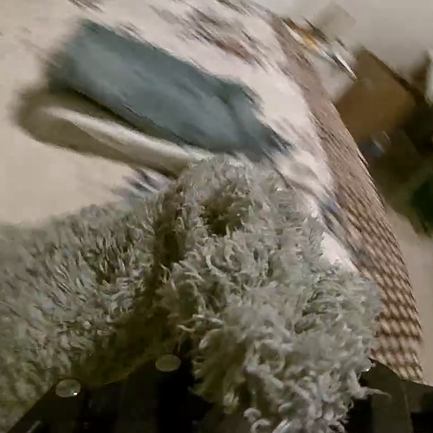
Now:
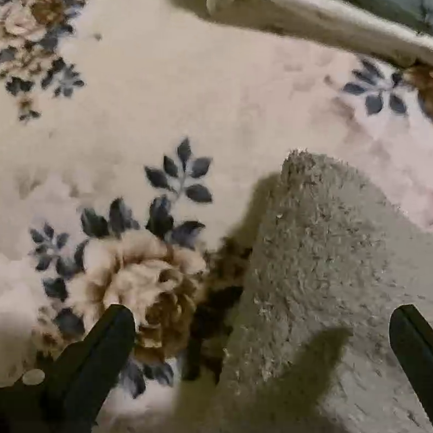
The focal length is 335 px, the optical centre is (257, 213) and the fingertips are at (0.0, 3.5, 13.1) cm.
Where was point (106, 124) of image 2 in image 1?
out of view
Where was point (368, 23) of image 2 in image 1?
[144, 144]
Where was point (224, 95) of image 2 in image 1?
[33, 196]
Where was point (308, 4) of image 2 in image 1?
[101, 130]
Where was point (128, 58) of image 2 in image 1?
out of view
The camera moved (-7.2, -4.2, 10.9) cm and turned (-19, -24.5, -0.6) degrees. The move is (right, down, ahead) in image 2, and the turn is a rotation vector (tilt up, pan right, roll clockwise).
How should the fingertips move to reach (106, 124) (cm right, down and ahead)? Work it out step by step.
Match in image 1: out of view, so can't triangulate
Depth: about 22.5 cm
Right of the camera: about -11.2 cm
Down from the camera: about -6.6 cm
Offset = (right, down, depth) - fingertips = (-11.2, -6.6, 22.5) - (0.0, 3.5, 13.1) = (-11.2, -10.1, 9.4) cm
If I closed now, would that point be between the fingertips? no
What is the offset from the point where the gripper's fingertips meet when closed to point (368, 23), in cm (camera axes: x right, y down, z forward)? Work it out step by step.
Match in image 1: (144, 144)
Lens distortion: too large to triangulate
Depth: about 25.8 cm
Right of the camera: about 10.1 cm
Down from the camera: about -17.3 cm
Offset = (right, down, depth) - fingertips = (10.1, -17.3, 25.8) - (0.0, 3.5, 13.1) = (10.1, -20.8, 12.7) cm
If I closed now, would that point be between the fingertips? no
